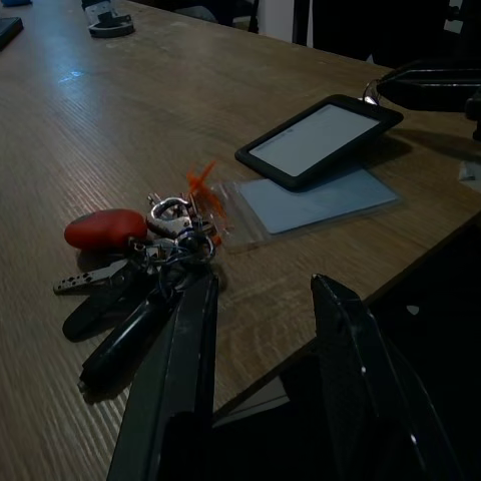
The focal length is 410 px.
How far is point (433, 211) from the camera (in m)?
0.241
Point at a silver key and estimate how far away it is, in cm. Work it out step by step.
Position in the image: (90, 278)
Opposite edges: (53, 290), (124, 266)
Apparent size = √((124 − 53)² + (290 − 266)²) = 75 px
Actual size ≈ 3.7 cm
Depth = focal length × actual size / apparent size = 410 × 3.7 / 75 = 20.2 cm
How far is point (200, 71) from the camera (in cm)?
45.0
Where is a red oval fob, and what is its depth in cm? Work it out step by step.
Position in the image: (104, 229)
Opposite edges: (64, 232), (146, 227)
Apparent size = √((146 − 64)² + (232 − 227)²) = 82 px
Actual size ≈ 4.3 cm
Depth = focal length × actual size / apparent size = 410 × 4.3 / 82 = 21.5 cm
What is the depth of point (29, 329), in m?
0.185
